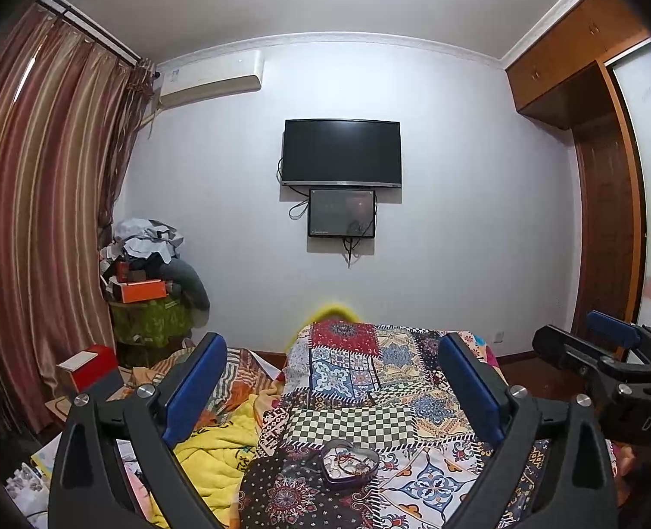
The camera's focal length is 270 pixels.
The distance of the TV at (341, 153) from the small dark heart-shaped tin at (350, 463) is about 1.54 meters.
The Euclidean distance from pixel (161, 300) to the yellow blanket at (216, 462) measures 1.22 meters.
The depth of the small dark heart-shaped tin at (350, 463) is 0.35 meters.
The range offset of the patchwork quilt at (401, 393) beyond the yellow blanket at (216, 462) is 0.24 meters.
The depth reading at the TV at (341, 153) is 1.51 meters.
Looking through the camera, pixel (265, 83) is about 1.54 meters away.
